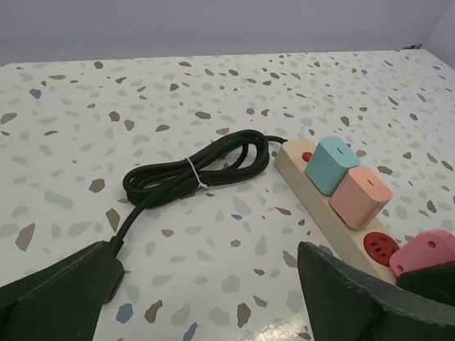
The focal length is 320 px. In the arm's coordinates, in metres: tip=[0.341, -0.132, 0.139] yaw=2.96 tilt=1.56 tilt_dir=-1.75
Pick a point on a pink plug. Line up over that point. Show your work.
Pink plug: pixel (429, 251)
Spot straight below the gripper: (184, 338)
Gap right in the image ≈ 0.184 m
Gap up in the image ≈ 0.051 m
Image right, in the arm's axes = (cos(yaw), sin(yaw)) = (cos(2.96), sin(2.96)) = (-0.984, 0.181)
Image up, in the arm's axes = (-sin(yaw), cos(yaw)) = (-0.181, -0.984)
Move = gap right × image right + gap up × image up = 0.184 × (-0.984, 0.181) + 0.051 × (-0.181, -0.984) = (-0.190, -0.017) m
New position = tip + move = (0.341, -0.132) + (-0.190, -0.017) = (0.151, -0.149) m
Length of the move = √((-0.190)² + (-0.017)²) = 0.191 m
Lined up before the move (within 0.02 m)? 0.191 ≥ 0.02, so no
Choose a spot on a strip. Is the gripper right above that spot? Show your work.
Strip: pixel (294, 165)
Spot straight below the gripper: (184, 338)
Gap right in the image ≈ 0.108 m
Gap up in the image ≈ 0.182 m
Image right, in the arm's axes = (cos(yaw), sin(yaw)) = (cos(2.96), sin(2.96)) = (-0.984, 0.181)
Image up, in the arm's axes = (-sin(yaw), cos(yaw)) = (-0.181, -0.984)
Move = gap right × image right + gap up × image up = 0.108 × (-0.984, 0.181) + 0.182 × (-0.181, -0.984) = (-0.139, -0.160) m
New position = tip + move = (0.341, -0.132) + (-0.139, -0.160) = (0.202, -0.292) m
Length of the move = √((-0.139)² + (-0.160)²) = 0.212 m
Lined up (within 0.02 m)? 0.212 ≥ 0.02, so no
